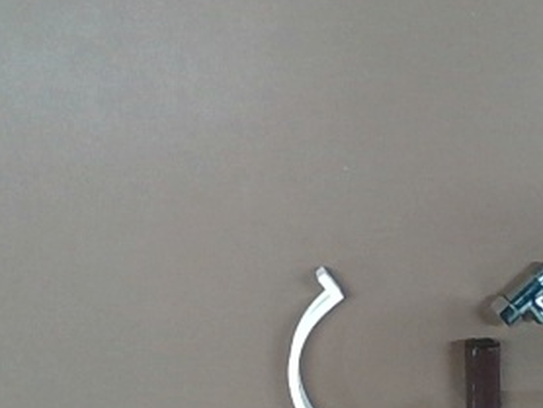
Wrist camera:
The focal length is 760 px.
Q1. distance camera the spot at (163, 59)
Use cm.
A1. Roughly 61 centimeters.

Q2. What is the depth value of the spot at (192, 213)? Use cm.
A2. Roughly 62 centimeters.

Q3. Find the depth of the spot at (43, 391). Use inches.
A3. Roughly 26 inches.

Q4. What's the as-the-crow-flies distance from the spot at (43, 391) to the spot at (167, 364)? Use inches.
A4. Roughly 4 inches.

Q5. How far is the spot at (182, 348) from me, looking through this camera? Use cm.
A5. Roughly 63 centimeters.

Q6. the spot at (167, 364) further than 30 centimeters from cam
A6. Yes.

